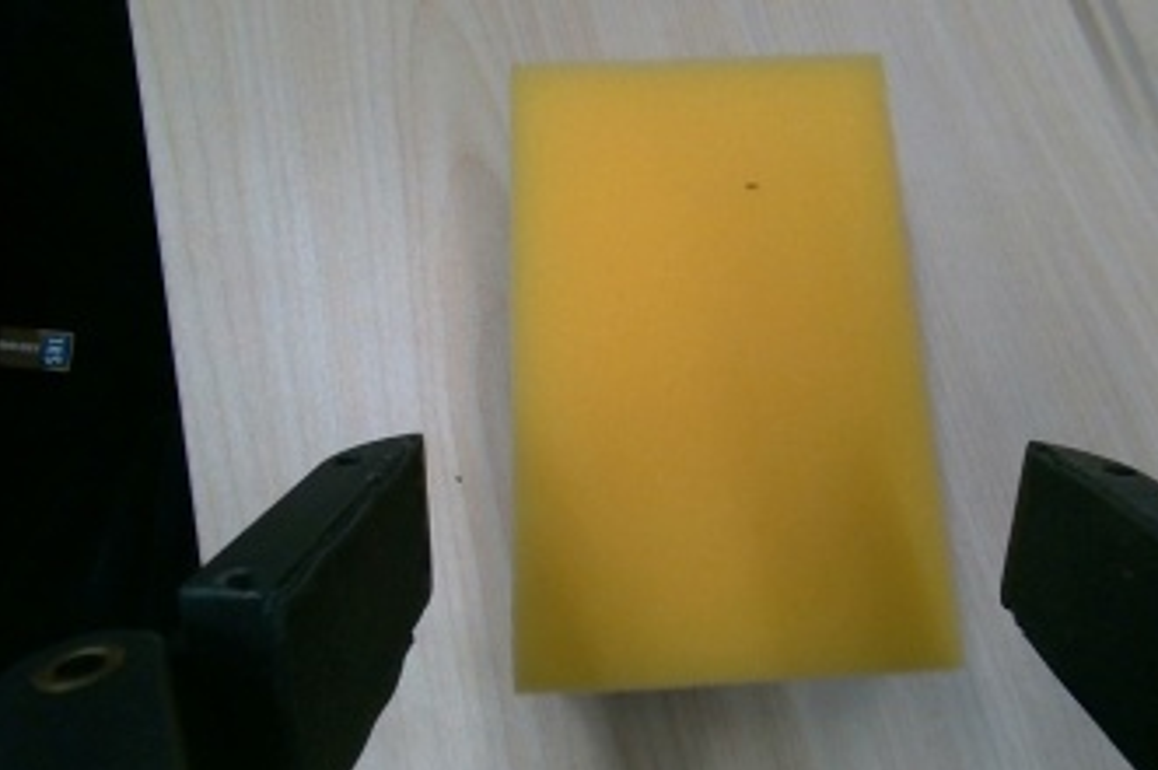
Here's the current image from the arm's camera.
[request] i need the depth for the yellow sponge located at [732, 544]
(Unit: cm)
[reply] 12.1 cm
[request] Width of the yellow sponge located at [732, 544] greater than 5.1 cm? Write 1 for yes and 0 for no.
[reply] 1
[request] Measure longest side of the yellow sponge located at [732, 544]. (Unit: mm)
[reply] 108 mm
